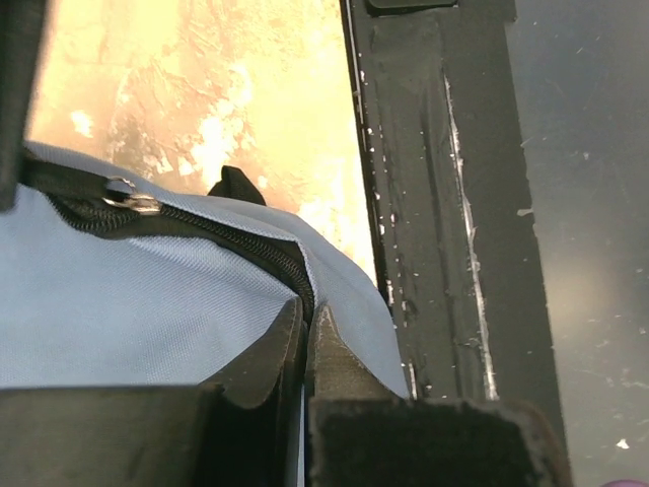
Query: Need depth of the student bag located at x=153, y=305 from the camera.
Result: Around 0.173 m
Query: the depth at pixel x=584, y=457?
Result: Around 0.265 m
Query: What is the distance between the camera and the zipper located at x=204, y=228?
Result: Around 0.158 m
